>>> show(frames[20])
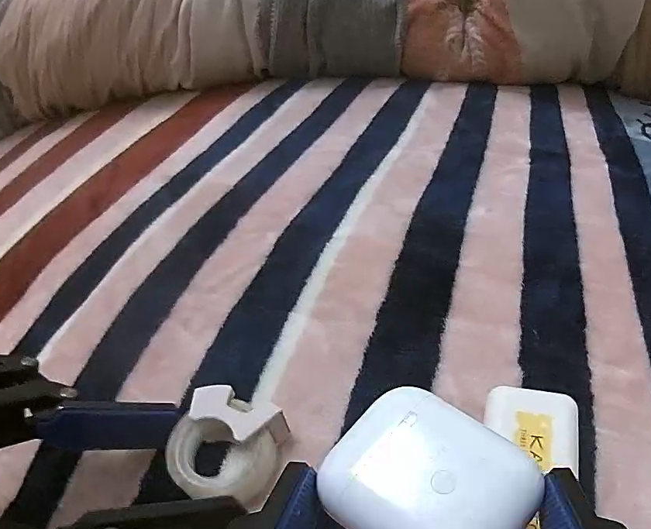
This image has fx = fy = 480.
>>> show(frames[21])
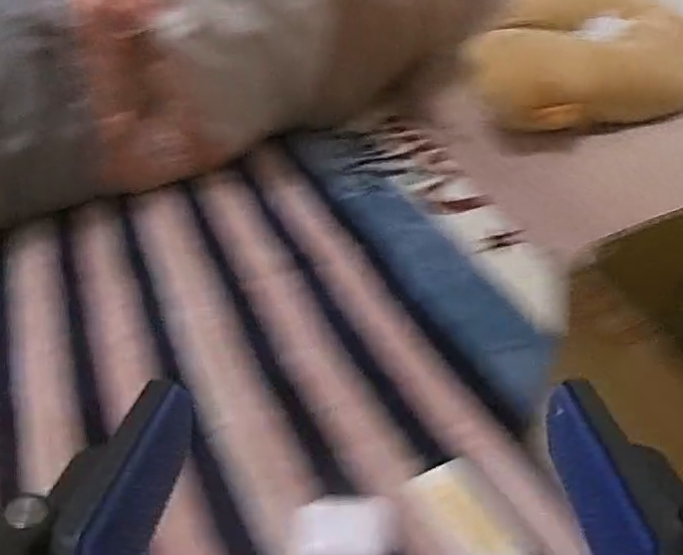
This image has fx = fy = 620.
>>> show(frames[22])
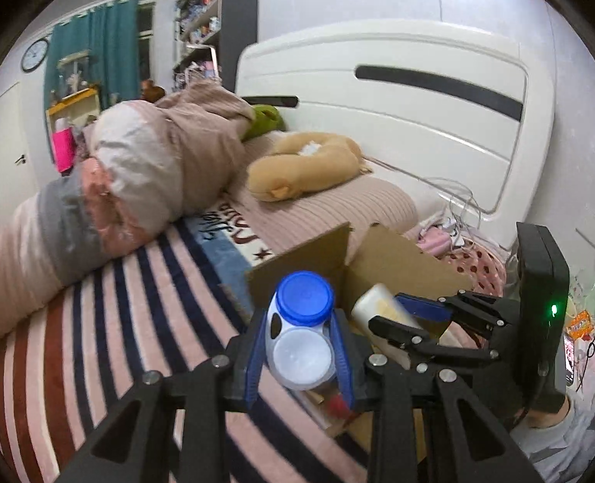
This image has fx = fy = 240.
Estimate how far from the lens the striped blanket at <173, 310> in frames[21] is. About 0.493 metres from the camera.
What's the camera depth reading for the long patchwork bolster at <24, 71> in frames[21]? Approximately 0.478 metres.
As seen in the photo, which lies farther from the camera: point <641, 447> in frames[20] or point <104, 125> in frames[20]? The more distant is point <104, 125> in frames[20].
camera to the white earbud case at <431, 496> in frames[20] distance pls Close to 0.095 metres.
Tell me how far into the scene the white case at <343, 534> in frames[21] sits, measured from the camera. Maybe 0.327 metres.
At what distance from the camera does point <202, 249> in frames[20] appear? Roughly 0.279 metres.
